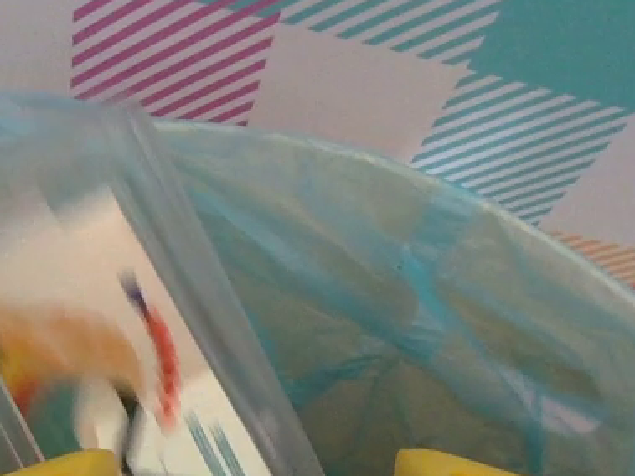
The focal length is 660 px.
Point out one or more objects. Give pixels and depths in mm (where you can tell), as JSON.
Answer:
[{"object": "teal liner", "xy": [480, 334], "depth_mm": 187}, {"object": "blurred clear bottle", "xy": [144, 351]}]

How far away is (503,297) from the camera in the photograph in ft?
0.584

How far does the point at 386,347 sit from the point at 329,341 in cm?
1.7

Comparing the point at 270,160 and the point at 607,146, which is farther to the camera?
the point at 607,146

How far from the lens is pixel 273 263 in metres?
0.185

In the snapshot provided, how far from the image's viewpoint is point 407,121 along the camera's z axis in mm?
327

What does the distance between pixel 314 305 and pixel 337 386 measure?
0.133ft

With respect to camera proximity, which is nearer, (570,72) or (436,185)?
(436,185)

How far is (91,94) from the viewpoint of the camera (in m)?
0.311

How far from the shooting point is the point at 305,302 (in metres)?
0.194

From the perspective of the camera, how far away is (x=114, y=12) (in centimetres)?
27.7

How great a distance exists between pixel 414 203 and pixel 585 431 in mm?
78

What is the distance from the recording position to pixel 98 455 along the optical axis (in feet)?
0.274

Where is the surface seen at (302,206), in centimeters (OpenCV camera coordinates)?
(-0.4, -0.8, 17.0)

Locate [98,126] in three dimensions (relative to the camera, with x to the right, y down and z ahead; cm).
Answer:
(-5.0, -2.5, 14.5)

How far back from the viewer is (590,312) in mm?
172

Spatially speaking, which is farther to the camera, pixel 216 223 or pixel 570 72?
pixel 570 72

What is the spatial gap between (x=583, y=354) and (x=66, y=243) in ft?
0.433
